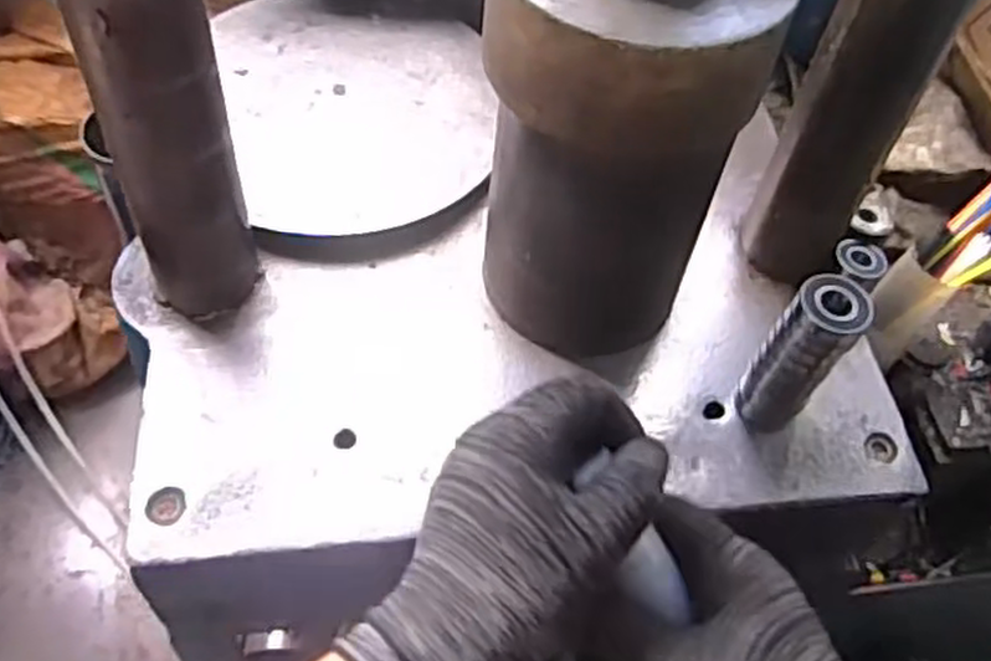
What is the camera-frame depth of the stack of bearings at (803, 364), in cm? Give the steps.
Edges: (857, 285), (740, 422)
Actual span parallel to the image plane ≈ 10.5 cm
Span in the image = √((857 - 740)² + (422 - 285)²) = 180 px
Focal length ≈ 920 px
Depth = focal length × actual span / span in the image = 920 × 10.5 / 180 = 53.7 cm
